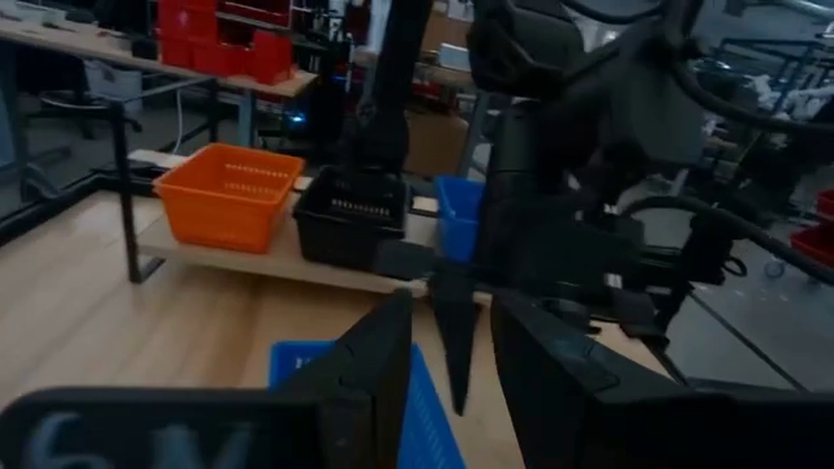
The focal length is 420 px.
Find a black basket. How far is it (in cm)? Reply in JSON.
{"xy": [352, 209], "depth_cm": 56.4}
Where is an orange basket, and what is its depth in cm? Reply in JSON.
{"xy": [203, 202], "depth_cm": 39.2}
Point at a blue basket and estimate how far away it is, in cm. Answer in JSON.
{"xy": [430, 431], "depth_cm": 28.5}
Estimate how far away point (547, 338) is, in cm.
7.7
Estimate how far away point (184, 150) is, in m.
2.92
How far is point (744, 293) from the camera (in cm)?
304.8
